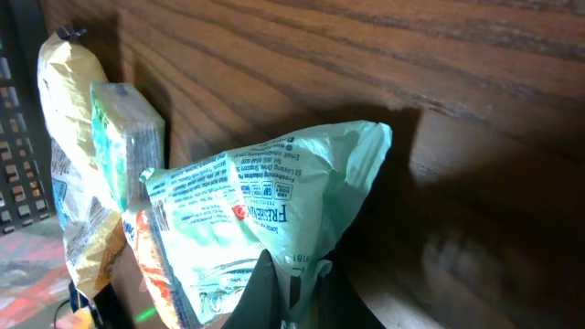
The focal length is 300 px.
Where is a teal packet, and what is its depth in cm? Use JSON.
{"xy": [126, 122], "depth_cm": 15.0}
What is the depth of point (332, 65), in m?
0.08
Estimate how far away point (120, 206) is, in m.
0.17
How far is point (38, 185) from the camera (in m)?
0.45
